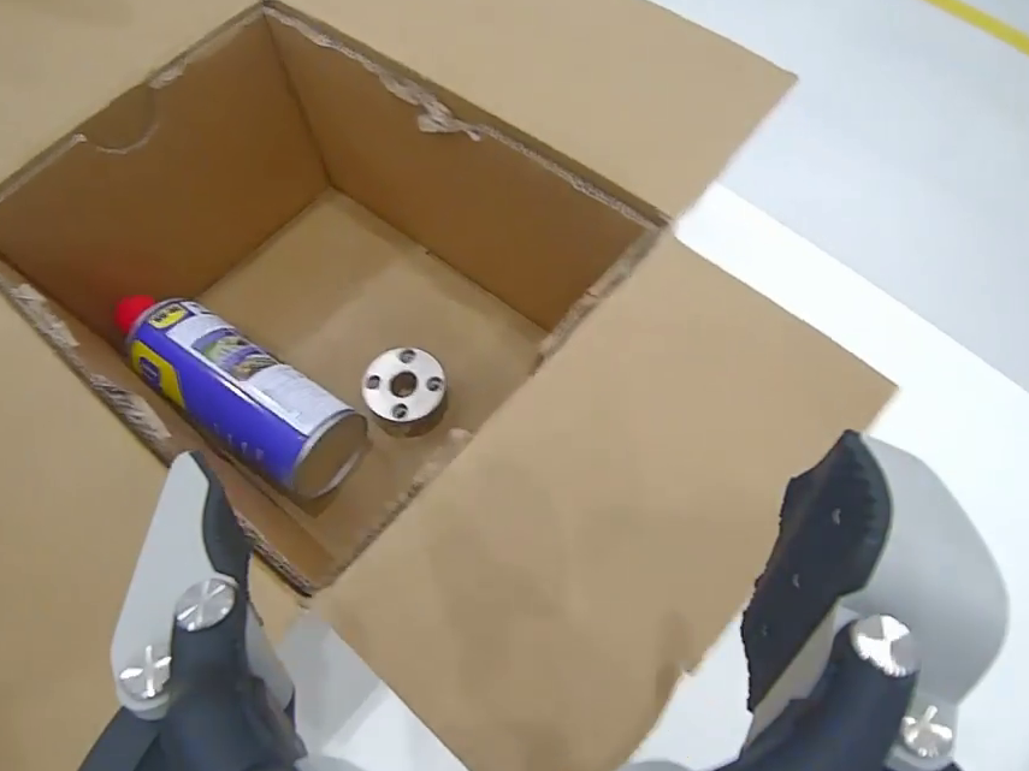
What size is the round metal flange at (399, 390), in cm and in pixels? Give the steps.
True span ≈ 5.8 cm
Opposite edges: (362, 390), (447, 390)
Span in the image = 447 - 362 = 85 px
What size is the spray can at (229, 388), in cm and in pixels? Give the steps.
True span ≈ 19.9 cm
Opposite edges: (115, 309), (349, 470)
Span in the image = sqrt((349 - 115)^2 + (470 - 309)^2) = 284 px
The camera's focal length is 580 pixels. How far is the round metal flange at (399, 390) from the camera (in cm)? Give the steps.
Distance = focal length * true span / span in the image = 580 * 5.8 / 85 = 39.6 cm
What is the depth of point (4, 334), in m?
0.261
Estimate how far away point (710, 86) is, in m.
0.301
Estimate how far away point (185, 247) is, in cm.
41.5
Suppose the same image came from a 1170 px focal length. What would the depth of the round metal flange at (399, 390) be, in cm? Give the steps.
Distance = focal length * true span / span in the image = 1170 * 5.8 / 85 = 79.8 cm
